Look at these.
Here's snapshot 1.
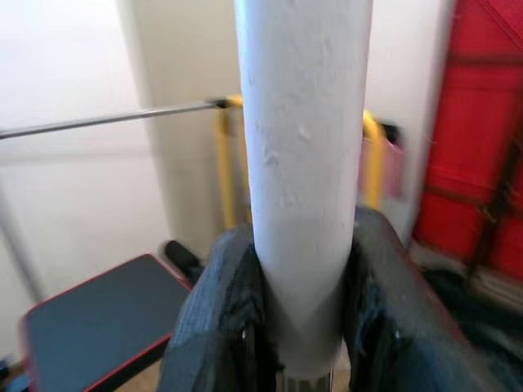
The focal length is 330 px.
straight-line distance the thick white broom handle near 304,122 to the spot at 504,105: 1.09 meters
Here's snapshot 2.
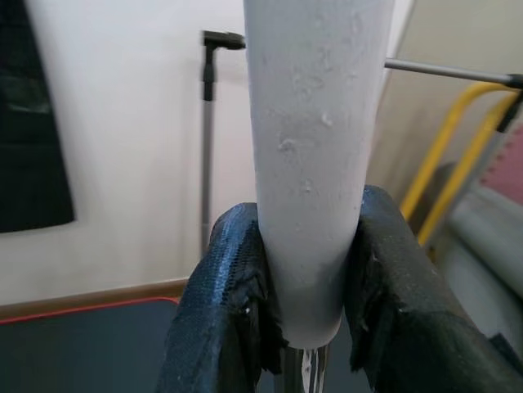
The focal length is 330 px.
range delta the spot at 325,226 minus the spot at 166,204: -0.79 meters
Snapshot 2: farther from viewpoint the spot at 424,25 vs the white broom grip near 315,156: the spot at 424,25
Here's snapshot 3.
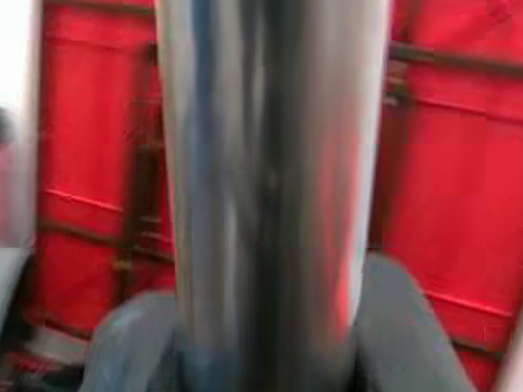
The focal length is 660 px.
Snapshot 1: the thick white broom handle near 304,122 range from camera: 0.06 meters
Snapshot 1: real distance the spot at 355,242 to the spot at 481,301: 1.00 meters
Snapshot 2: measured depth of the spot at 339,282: 0.08 meters
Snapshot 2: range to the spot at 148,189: 0.82 meters
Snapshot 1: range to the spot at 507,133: 0.91 meters
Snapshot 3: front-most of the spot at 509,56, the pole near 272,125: the pole near 272,125
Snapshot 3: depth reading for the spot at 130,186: 1.10 meters
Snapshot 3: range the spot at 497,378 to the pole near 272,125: 1.11 meters
